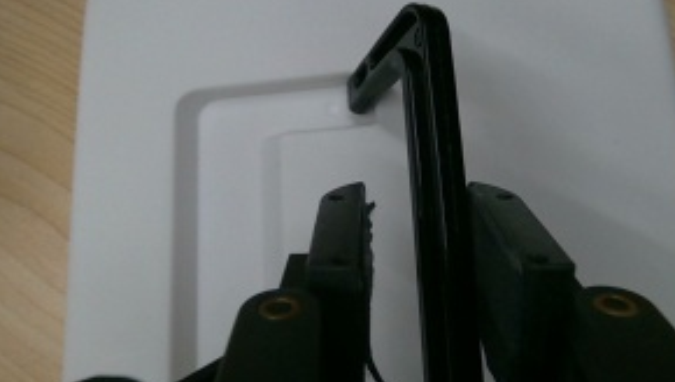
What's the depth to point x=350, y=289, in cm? I'd estimate 7.4cm.
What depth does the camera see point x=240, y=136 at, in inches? 6.4in or so.
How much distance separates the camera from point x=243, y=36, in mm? Somewhere near 162mm.
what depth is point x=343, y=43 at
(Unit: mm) Looks like 154mm.
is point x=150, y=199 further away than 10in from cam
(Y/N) N
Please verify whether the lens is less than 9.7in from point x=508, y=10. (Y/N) Y
